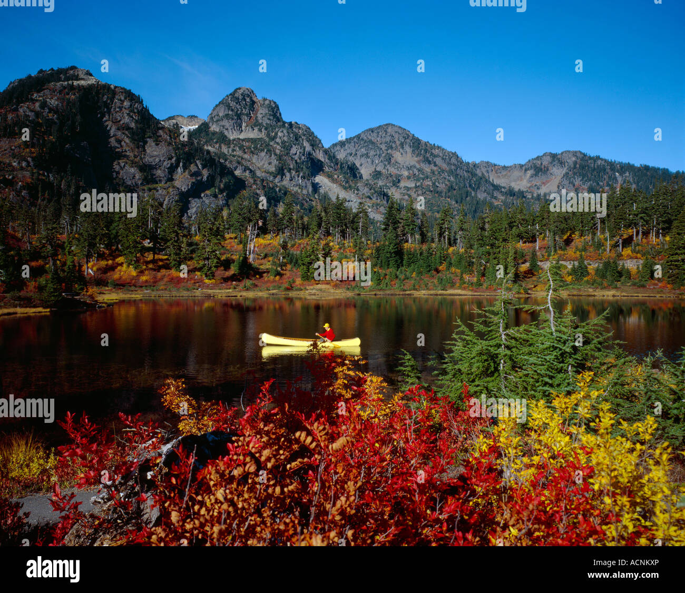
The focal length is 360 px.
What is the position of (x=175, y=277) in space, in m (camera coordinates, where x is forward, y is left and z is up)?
(79.62, 36.93, 4.13)

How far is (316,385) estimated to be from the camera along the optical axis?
835 cm

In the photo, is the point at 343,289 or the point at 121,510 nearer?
the point at 121,510

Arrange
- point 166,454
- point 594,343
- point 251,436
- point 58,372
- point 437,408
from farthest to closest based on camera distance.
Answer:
point 58,372 > point 594,343 > point 437,408 > point 166,454 > point 251,436

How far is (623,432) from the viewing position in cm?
955

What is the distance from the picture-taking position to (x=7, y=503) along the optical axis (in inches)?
221

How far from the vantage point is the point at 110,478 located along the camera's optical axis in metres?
4.41

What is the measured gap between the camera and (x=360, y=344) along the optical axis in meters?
31.3

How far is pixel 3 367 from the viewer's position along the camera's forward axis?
23234 mm

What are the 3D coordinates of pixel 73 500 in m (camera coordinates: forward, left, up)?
(7.71, 5.75, -4.35)

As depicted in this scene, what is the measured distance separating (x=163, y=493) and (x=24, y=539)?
151 inches

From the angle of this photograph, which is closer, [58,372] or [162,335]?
[58,372]

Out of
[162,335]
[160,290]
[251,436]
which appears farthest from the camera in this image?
[160,290]

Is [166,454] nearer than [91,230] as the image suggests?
Yes

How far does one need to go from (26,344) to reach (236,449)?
36.4 m

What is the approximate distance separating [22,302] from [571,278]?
328 feet

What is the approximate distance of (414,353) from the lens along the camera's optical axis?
28.7 m

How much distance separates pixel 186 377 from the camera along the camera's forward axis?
73.6ft

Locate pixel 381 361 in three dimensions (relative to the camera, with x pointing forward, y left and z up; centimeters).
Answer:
(2658, -289, -479)

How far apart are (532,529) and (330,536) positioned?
7.13 ft

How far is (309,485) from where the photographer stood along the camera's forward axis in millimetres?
4105

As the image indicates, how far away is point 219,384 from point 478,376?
1523cm

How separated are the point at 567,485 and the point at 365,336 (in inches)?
1260
